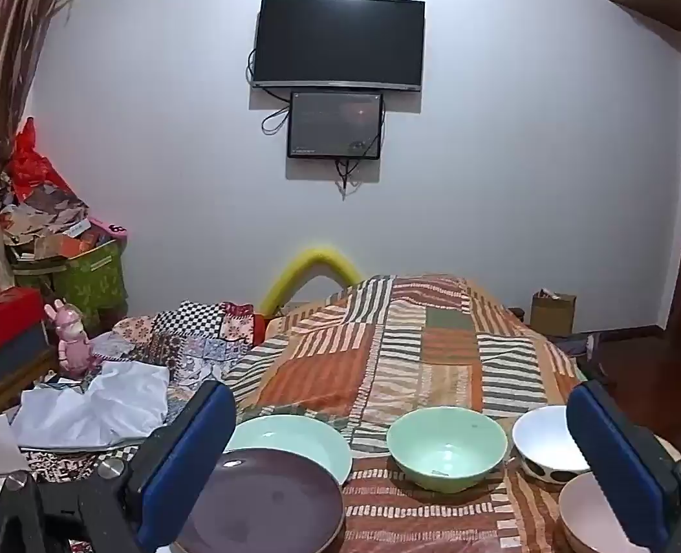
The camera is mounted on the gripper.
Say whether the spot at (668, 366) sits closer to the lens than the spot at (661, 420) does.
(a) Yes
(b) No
b
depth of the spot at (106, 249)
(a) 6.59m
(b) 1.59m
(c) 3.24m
b
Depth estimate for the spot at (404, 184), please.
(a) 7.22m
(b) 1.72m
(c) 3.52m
b
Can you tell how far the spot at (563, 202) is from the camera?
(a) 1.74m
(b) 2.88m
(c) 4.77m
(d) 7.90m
a
